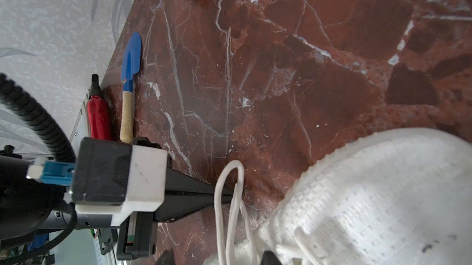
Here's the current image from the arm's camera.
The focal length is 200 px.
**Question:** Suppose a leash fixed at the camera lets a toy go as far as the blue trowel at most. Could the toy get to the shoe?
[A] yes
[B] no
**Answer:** [A] yes

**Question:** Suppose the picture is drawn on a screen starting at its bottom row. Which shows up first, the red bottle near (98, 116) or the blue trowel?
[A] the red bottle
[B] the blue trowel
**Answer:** [A] the red bottle

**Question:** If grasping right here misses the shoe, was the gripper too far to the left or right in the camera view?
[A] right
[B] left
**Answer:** [B] left

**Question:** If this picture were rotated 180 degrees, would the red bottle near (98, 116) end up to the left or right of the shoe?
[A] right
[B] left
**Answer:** [A] right

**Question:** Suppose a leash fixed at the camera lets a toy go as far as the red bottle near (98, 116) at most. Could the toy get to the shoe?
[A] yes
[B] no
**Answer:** [A] yes

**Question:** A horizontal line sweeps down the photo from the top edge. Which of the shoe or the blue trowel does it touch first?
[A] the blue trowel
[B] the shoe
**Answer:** [A] the blue trowel

